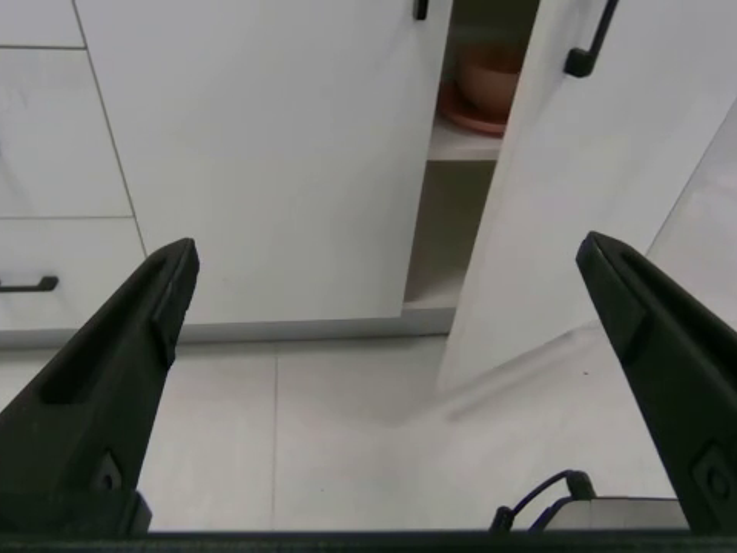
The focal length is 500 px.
Please tell me the depth of the surface at (344, 269) as seen from the camera. Report lengths in cm. Roughly is fine. Number only. -> 75
How far is the reddish-brown dish at (482, 92) from where the picture was taken, in cm? Roughly is fine. Number only. -> 63
Guess how far the surface at (438, 134) is from the lens. Report lengths in cm. Roughly is fine. Number only. -> 64
Where along the depth axis is the surface at (68, 65), counting from the camera, in cm? Roughly is fine. Number only. -> 54
Depth estimate for the surface at (453, 134), please. Report lengths in cm. Roughly is fine. Number only. -> 64
Compare the surface at (217, 476) with the surface at (36, 142): which one is closer to the camera? -> surface at (36, 142)
Depth of the surface at (456, 372) from the viewer, in cm? Roughly is fine. Number only. -> 76
how far apart the surface at (438, 134) and the reddish-brown dish at (482, 92)
Report lengths in cm. Roughly is fine. Number only. -> 7
